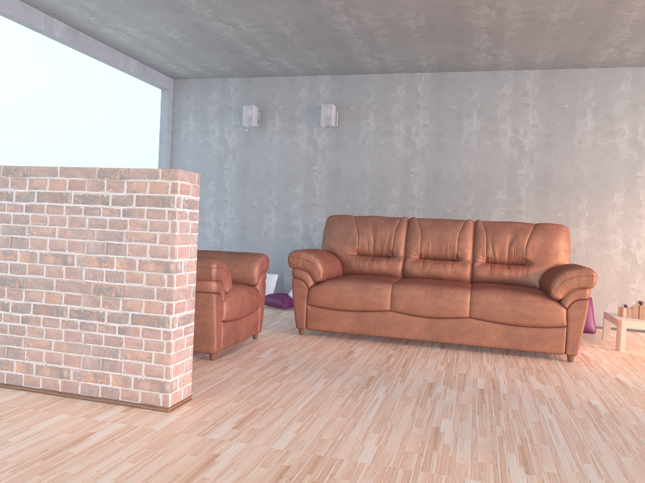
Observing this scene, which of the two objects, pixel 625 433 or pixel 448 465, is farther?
pixel 625 433

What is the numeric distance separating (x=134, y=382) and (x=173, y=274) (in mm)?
520

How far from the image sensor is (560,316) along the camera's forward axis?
12.4ft

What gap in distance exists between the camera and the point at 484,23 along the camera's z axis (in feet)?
14.2

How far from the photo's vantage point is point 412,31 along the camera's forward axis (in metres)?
4.55

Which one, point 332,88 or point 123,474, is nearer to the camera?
point 123,474

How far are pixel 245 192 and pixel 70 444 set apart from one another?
4.41m

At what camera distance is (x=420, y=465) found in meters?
2.00

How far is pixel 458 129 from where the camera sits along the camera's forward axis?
5.63 meters

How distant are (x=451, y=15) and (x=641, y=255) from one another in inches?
114

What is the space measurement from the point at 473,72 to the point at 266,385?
4.06 metres

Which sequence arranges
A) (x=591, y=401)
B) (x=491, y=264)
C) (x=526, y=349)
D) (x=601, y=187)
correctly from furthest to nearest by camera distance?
1. (x=601, y=187)
2. (x=491, y=264)
3. (x=526, y=349)
4. (x=591, y=401)

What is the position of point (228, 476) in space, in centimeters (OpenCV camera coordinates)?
(-31, 78, 184)

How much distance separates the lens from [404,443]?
2204 millimetres

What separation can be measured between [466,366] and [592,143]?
2.99 metres

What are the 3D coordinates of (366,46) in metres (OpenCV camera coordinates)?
(0.39, -1.74, 5.00)

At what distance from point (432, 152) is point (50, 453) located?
4.59 m

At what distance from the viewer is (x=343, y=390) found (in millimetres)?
2874

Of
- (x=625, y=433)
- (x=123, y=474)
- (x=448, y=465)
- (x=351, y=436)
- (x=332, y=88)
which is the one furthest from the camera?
(x=332, y=88)

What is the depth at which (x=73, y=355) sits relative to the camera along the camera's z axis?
2.56 meters

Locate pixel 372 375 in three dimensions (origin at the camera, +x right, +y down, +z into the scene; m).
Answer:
(0.29, 0.77, 3.20)

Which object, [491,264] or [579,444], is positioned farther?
[491,264]

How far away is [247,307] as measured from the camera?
3734mm
